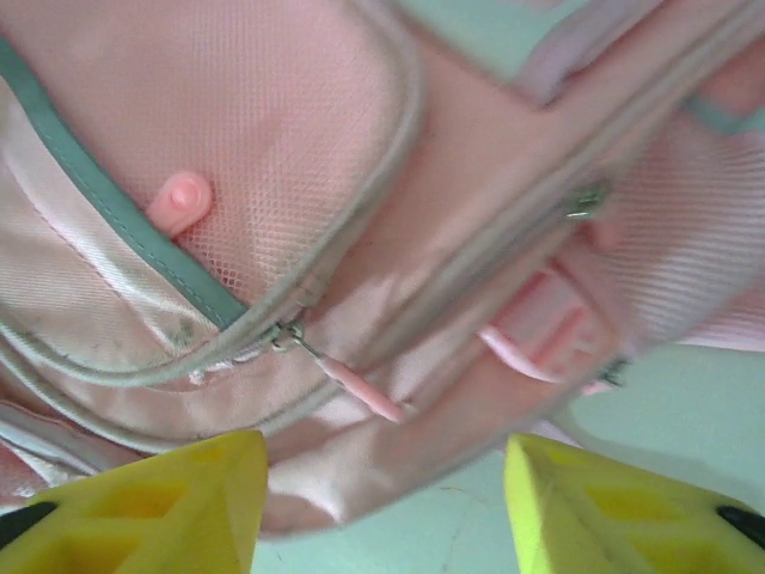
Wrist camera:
Prompt: am i left of the small metal zip slider near <336, 370>
A) No B) Yes
Response: A

Prompt: Give the two-axis move, ignoring depth, that centers the gripper on the pink backpack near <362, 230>.
A) 0.7 cm left and 2.4 cm up B) 0.7 cm left and 2.4 cm down
Response: A

Prompt: What is the projected distance from the fingertips to the pink backpack along the approach direction?
A) 17.2 cm B) 28.0 cm C) 6.5 cm D) 10.5 cm
Response: C

